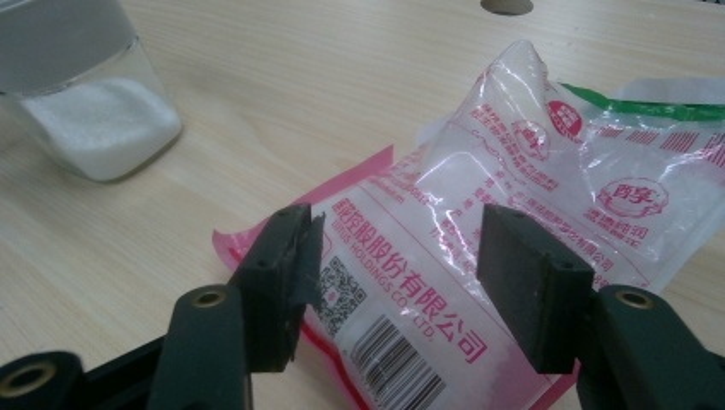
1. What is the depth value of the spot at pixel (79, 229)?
0.211 m
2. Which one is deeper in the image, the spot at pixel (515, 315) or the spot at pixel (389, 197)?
the spot at pixel (389, 197)
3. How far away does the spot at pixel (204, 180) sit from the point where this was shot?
0.231 m
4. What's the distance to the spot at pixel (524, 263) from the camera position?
0.075 m
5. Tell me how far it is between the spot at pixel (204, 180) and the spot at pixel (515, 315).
0.205 m
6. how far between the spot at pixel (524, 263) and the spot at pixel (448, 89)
0.227 m
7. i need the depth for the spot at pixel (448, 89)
0.277 m
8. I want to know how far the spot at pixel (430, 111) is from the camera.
0.262 m
